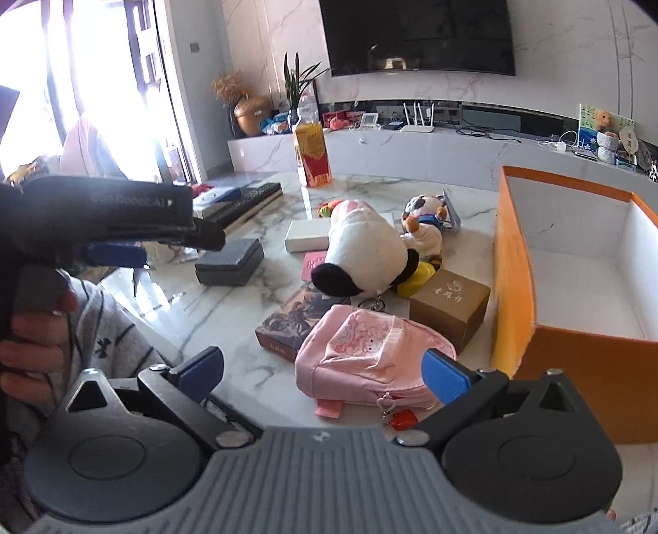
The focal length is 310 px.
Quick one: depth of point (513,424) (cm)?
5 centimeters
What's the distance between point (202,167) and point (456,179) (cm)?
207 centimeters
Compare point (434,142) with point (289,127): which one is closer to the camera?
point (434,142)
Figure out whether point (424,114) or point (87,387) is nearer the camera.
point (87,387)
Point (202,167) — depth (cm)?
247 centimeters
